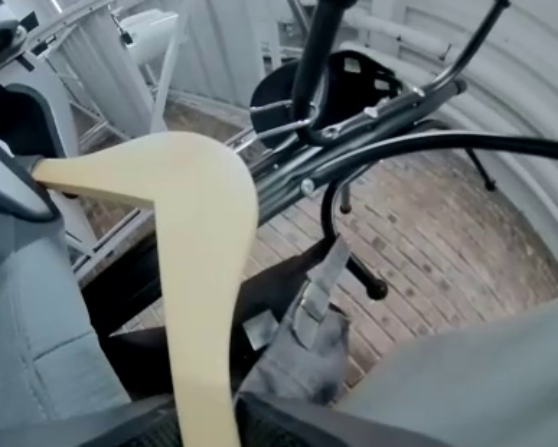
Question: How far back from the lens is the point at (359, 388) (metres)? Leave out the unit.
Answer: 0.40

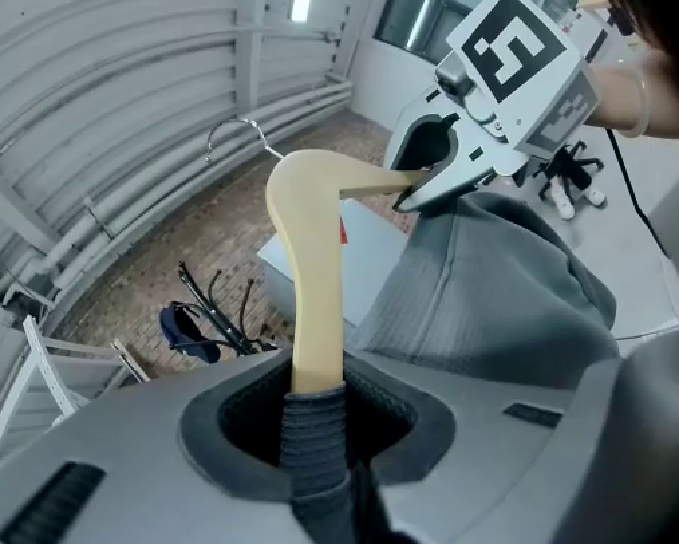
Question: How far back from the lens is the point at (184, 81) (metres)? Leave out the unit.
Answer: 0.84

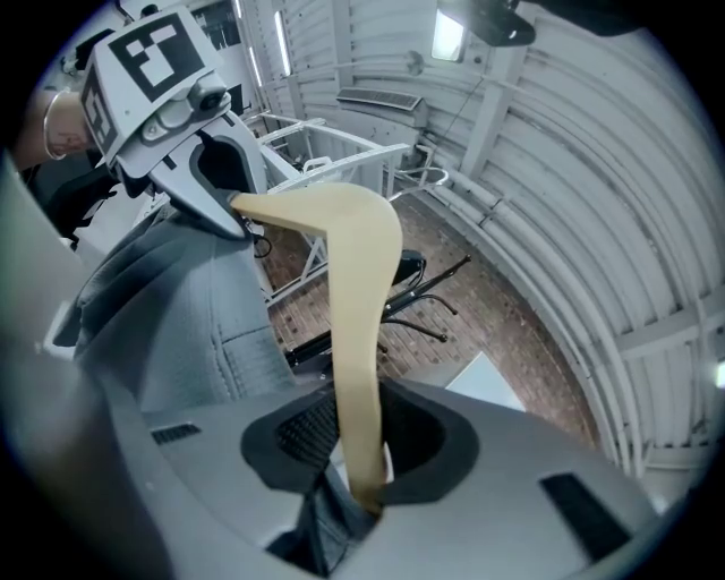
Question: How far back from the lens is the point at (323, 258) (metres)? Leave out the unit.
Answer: 1.07

